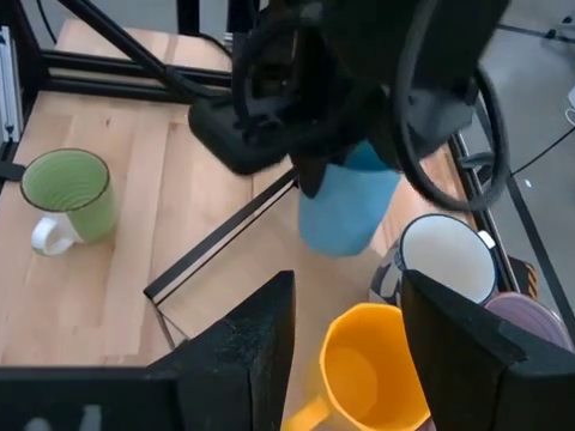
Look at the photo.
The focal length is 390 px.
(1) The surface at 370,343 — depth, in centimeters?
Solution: 32.5cm
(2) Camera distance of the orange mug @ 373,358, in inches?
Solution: 13.3in
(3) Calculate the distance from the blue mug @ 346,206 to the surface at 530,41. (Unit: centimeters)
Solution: 339.5cm
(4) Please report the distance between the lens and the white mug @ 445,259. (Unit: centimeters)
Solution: 31.0cm
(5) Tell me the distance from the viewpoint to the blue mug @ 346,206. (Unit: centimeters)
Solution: 30.7cm
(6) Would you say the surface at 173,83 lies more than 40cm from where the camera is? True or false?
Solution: true
